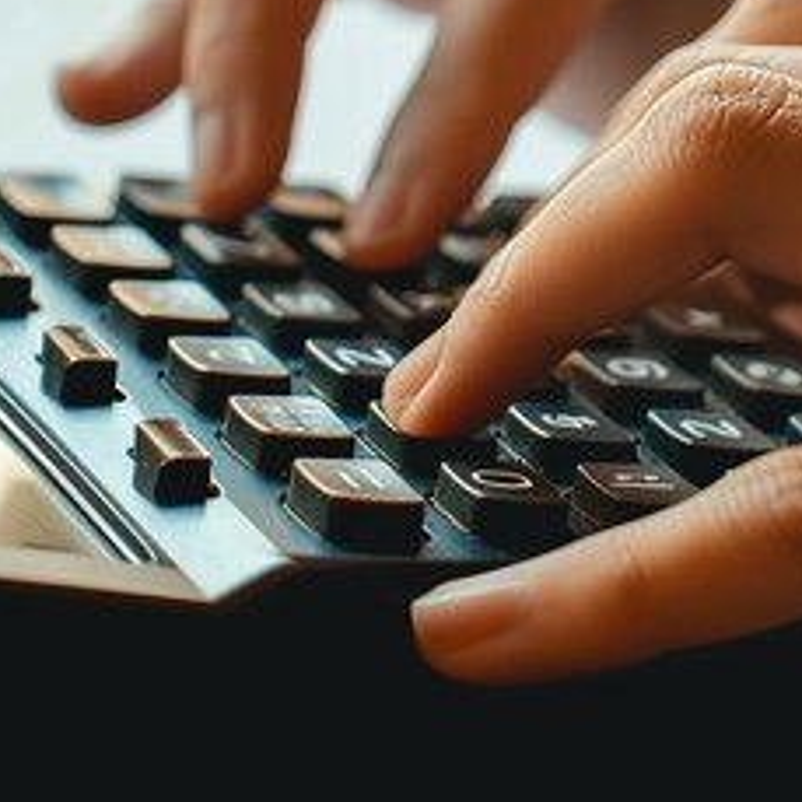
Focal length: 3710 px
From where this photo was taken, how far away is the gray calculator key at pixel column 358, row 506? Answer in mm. approximately 388 mm
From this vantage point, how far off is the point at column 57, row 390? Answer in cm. approximately 42.6 cm
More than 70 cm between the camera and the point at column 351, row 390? no
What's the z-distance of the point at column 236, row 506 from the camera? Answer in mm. approximately 395 mm
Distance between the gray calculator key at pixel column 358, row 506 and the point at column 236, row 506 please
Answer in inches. approximately 0.6 in
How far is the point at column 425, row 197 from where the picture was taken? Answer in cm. approximately 50.6 cm
